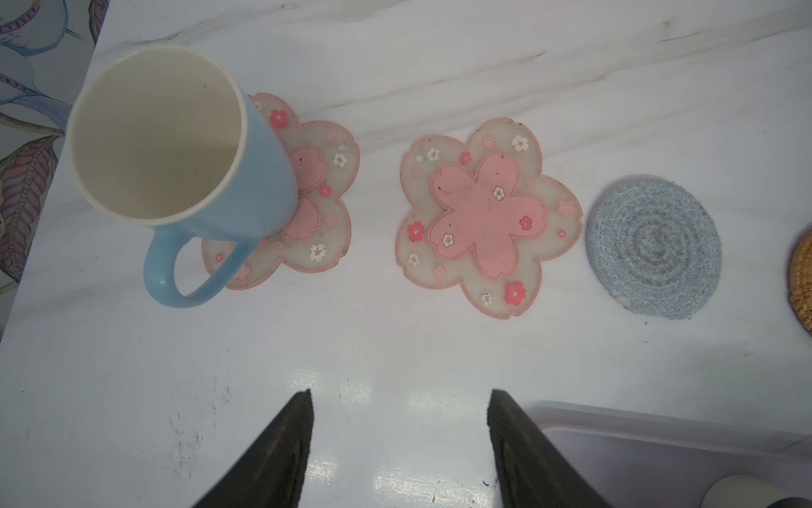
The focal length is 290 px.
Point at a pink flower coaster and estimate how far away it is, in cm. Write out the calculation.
Position in the image: (495, 219)
Opposite edges: (400, 174), (569, 248)
Size in the image = √((569 - 400)² + (248 - 174)²) = 184 px
Physical size ≈ 14.9 cm
Depth = focal length × physical size / size in the image = 290 × 14.9 / 184 = 23.5 cm
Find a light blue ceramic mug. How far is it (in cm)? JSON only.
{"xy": [176, 152], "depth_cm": 17.8}
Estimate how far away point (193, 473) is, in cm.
21.1
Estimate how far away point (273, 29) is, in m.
0.256
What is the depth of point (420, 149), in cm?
24.1
